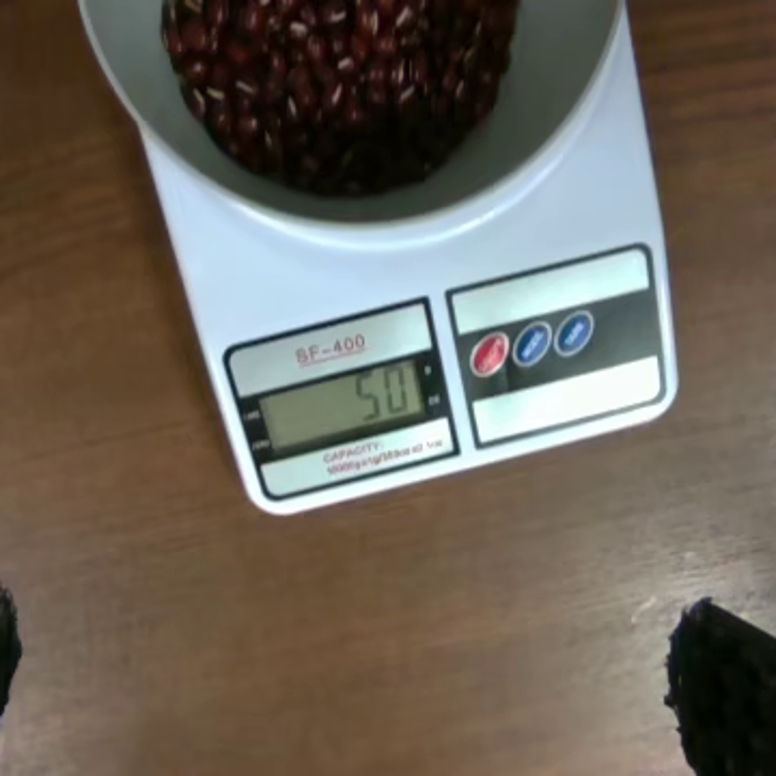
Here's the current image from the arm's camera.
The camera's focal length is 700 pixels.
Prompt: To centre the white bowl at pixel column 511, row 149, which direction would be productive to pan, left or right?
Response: Right

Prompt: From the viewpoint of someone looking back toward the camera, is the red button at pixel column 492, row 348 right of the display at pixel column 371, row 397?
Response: No

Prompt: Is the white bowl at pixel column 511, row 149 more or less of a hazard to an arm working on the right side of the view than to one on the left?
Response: More

